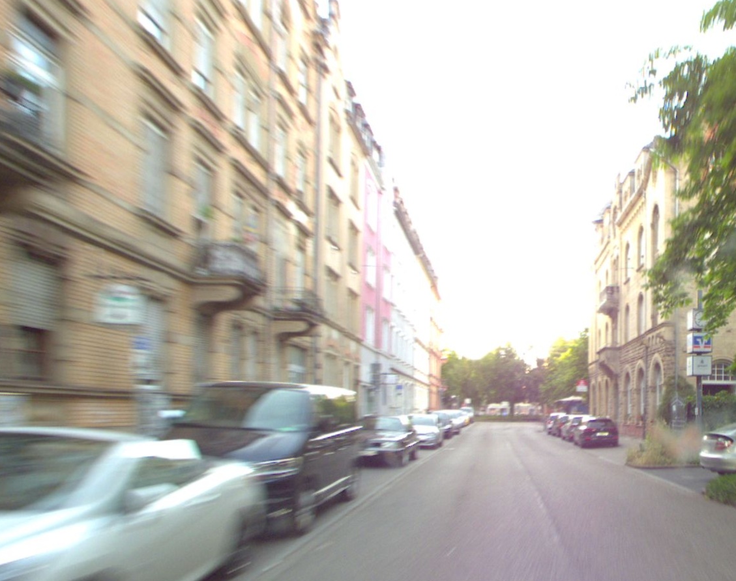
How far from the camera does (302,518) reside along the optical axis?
7.89 m

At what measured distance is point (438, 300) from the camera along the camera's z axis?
264 feet

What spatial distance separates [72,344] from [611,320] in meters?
33.6

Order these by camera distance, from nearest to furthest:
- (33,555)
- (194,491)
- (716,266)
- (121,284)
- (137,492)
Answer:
(33,555) → (137,492) → (194,491) → (716,266) → (121,284)

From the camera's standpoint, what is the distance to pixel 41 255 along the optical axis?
11891mm

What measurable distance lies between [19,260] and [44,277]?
679 mm

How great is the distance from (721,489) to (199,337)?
13.0m

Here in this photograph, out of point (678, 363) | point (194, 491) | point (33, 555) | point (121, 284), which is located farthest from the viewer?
point (678, 363)

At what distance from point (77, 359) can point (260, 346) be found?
343 inches

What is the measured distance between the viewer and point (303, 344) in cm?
2514

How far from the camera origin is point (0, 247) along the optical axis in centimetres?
1110

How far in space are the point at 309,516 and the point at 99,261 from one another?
23.9ft

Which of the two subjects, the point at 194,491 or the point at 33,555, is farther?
the point at 194,491

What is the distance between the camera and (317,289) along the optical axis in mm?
27031

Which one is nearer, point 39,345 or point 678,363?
point 39,345

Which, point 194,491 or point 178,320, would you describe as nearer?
point 194,491

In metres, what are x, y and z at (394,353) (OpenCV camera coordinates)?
(2.16, 4.47, 46.25)

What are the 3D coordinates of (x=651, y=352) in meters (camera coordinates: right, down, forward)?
(13.81, 2.75, 28.80)

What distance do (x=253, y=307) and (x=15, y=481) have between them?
12279mm

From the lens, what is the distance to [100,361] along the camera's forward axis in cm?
1312

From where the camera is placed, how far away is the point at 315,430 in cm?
851

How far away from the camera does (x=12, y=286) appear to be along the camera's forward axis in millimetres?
11354

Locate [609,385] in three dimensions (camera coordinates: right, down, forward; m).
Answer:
(16.61, 6.24, 41.07)
